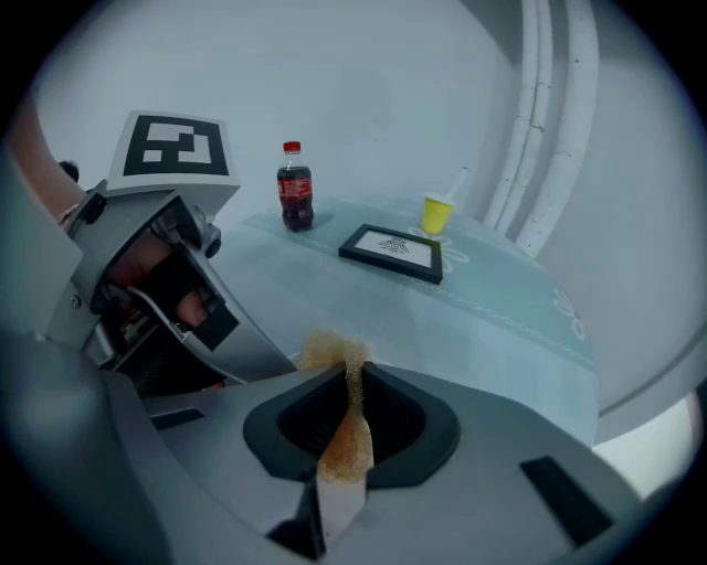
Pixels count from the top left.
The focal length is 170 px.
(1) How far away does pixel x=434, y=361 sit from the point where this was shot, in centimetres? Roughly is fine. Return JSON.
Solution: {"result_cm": 14}
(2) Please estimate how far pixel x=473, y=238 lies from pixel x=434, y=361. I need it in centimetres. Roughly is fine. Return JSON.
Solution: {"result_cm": 36}
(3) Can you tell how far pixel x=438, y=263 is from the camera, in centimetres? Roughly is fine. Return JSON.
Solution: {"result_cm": 23}
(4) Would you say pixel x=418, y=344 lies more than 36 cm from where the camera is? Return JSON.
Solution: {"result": false}
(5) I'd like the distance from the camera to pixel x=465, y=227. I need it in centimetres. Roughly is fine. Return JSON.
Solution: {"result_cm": 41}
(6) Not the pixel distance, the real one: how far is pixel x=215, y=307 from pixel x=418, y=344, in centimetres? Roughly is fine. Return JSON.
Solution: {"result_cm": 16}
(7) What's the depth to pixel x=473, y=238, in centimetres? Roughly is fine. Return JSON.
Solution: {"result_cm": 36}
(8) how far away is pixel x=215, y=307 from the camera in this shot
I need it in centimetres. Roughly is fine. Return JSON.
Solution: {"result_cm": 6}
